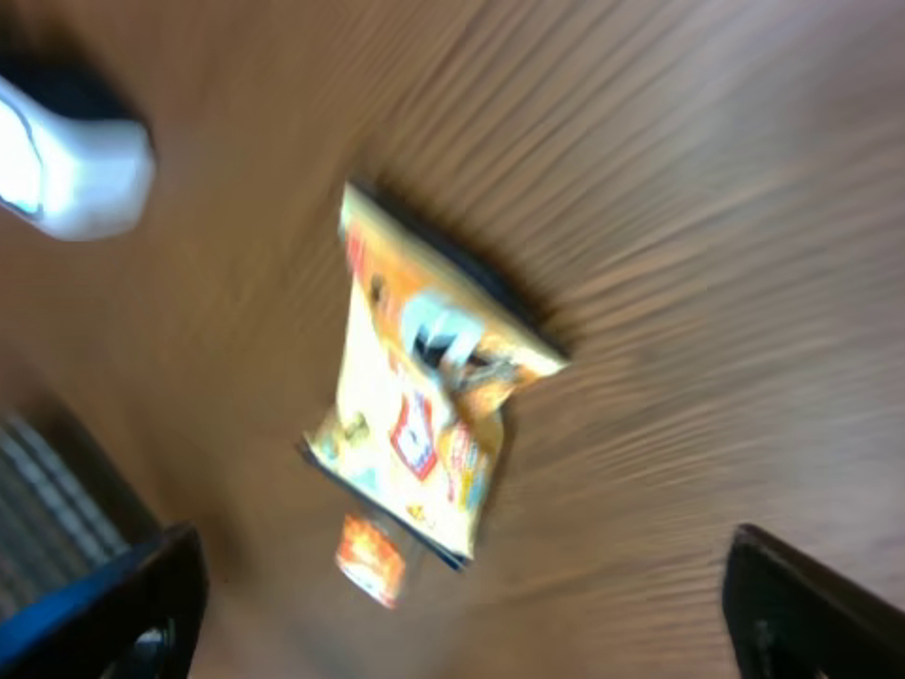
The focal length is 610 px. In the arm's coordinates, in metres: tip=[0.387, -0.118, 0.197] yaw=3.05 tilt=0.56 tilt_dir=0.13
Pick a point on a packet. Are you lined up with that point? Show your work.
Packet: at (447, 347)
Going straight down, the gripper lands at: (730, 202)
Offset right in the image: about -0.119 m
Offset up in the image: about -0.095 m
Image right, in the arm's axes = (cos(yaw), sin(yaw)) = (cos(3.05), sin(3.05)) = (-0.996, 0.091)
Image up, in the arm's axes = (-sin(yaw), cos(yaw)) = (-0.091, -0.996)
Move = offset right * image right + offset up * image up = -0.119 * (-0.996, 0.091) + (-0.095) * (-0.091, -0.996) = (0.127, 0.084) m
New position = tip + move = (0.387, -0.118) + (0.127, 0.084) = (0.514, -0.034) m
Length of the move = sqrt(0.127^2 + 0.084^2) = 0.152 m
Lined up (within 0.02 m)? 0.152 >= 0.02, so no
